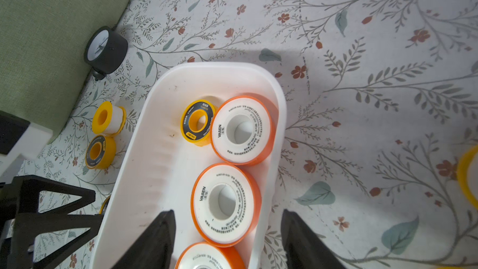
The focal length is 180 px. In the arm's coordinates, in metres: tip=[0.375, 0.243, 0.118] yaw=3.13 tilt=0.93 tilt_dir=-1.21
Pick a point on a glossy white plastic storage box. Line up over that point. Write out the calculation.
Glossy white plastic storage box: at (151, 158)
Spot straight below the gripper: (273, 211)
Offset right in the picture ≈ -0.139 m
Offset up in the picture ≈ 0.054 m
Picture right, in the arm's axes = (cos(yaw), sin(yaw)) = (cos(3.13), sin(3.13)) = (-1.000, 0.012)
Picture up, in the arm's axes = (-sin(yaw), cos(yaw)) = (-0.012, -1.000)
Move = offset right × picture right + offset up × picture up = -0.139 × (-1.000, 0.012) + 0.054 × (-0.012, -1.000) = (0.138, -0.056) m
Target = tip + move = (0.375, 0.243) + (0.138, -0.056) = (0.513, 0.187) m
Distance to move = √(0.138² + (-0.056)²) = 0.149 m
Lined up to begin with (within 0.02 m)? 0.149 ≥ 0.02, so no
